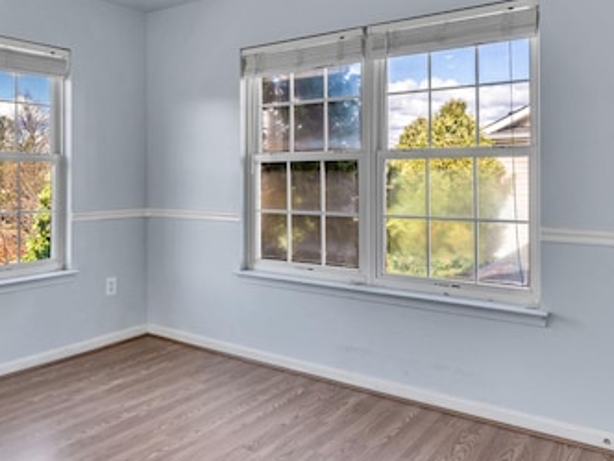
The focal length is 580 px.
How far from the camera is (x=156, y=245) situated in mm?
4404

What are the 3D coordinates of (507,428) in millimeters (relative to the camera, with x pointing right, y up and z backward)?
(969, -957, -3099)

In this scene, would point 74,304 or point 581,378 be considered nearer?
point 581,378

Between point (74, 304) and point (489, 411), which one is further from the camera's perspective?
point (74, 304)

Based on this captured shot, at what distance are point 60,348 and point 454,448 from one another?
2.55m

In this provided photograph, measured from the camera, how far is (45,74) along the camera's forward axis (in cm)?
359

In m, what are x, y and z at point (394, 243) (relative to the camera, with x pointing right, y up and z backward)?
(0.50, -0.06, -3.48)

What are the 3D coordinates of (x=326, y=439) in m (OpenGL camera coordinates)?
(0.08, -0.98, -2.89)

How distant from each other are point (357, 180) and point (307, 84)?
29.1 inches

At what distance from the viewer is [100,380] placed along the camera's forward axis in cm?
351

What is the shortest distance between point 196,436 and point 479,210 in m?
1.85

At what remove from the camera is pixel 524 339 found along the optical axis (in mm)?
3061

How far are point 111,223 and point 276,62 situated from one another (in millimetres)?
1689

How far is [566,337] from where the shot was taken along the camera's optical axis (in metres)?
2.96

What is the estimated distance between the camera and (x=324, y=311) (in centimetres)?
367

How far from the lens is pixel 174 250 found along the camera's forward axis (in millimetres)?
4321

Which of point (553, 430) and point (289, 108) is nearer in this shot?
point (553, 430)

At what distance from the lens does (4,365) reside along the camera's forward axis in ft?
11.5

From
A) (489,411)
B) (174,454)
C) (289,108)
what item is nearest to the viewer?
(174,454)

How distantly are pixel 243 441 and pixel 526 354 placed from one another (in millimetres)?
1450

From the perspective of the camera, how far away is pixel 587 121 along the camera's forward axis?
9.27ft

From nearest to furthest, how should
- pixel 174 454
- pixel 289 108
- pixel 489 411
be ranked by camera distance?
1. pixel 174 454
2. pixel 489 411
3. pixel 289 108

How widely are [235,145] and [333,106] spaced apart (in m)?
0.77
